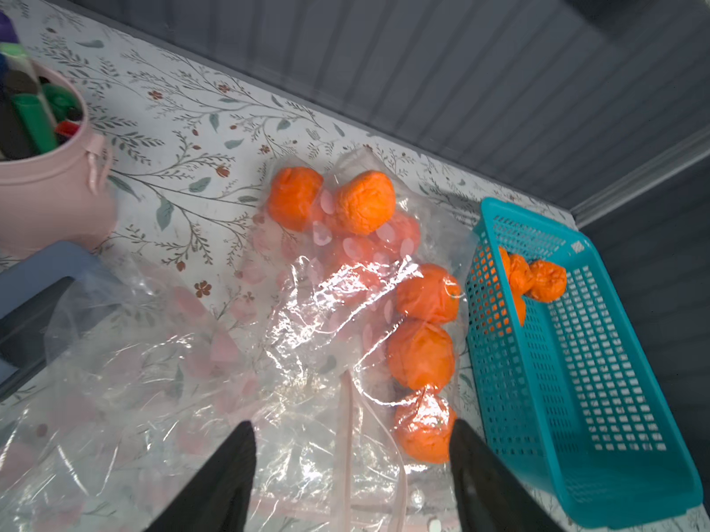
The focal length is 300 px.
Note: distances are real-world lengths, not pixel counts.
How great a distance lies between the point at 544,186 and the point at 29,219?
912 millimetres

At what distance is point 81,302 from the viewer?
0.237m

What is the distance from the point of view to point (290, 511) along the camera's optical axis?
25.8cm

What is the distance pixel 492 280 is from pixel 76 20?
0.618 m

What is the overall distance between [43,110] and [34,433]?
208 millimetres

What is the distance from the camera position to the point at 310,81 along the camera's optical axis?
0.510 meters

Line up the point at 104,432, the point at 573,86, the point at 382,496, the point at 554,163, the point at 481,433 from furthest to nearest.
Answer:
the point at 554,163 → the point at 573,86 → the point at 481,433 → the point at 382,496 → the point at 104,432

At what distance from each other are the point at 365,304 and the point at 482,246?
21.1cm

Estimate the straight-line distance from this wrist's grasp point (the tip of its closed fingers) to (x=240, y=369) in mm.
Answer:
223

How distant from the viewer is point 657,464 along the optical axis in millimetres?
384

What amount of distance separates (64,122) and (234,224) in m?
0.164

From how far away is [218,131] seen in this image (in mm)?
396

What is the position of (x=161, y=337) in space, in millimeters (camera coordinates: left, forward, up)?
(177, 270, -61)

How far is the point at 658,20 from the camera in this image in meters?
0.455

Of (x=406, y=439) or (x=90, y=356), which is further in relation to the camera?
(x=406, y=439)

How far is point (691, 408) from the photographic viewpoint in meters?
0.589

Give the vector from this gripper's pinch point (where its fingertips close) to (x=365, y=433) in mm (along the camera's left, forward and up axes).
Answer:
(-12, 218, -114)

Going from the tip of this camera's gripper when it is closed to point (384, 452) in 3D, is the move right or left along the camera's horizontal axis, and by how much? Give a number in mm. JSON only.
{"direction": "right", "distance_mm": 31}

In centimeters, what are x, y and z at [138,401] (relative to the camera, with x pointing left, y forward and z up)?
(17.9, 24.4, -10.5)

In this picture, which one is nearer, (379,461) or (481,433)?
(379,461)

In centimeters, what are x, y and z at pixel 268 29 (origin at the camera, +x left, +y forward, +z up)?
(12.8, 44.1, 32.9)

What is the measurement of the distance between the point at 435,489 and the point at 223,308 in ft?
0.947

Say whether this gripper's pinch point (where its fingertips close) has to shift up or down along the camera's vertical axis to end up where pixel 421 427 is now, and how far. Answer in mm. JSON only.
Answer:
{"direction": "down", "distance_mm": 98}

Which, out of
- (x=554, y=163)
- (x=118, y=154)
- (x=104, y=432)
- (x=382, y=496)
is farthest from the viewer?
(x=554, y=163)

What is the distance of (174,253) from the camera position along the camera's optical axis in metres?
0.305

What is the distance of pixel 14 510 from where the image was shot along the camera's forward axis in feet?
0.636

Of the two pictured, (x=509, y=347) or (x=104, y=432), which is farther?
(x=509, y=347)
